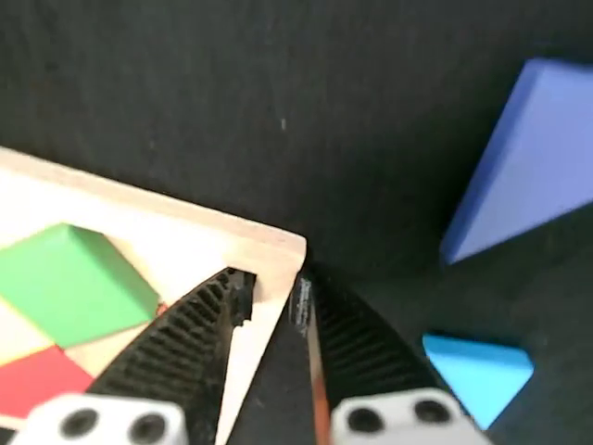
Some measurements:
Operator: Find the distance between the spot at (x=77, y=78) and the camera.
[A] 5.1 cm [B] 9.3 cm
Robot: B
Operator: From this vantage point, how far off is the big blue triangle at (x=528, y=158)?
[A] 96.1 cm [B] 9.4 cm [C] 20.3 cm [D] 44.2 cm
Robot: B
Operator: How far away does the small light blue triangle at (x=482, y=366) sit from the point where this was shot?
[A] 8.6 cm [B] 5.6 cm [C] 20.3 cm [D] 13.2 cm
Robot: D
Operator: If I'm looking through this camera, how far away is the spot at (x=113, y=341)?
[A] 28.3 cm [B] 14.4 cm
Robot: B
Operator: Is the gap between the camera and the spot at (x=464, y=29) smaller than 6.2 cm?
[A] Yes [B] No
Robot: B
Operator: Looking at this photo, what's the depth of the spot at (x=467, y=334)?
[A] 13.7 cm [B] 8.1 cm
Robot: A
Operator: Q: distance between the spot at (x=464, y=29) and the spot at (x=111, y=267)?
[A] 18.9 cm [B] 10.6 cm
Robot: B
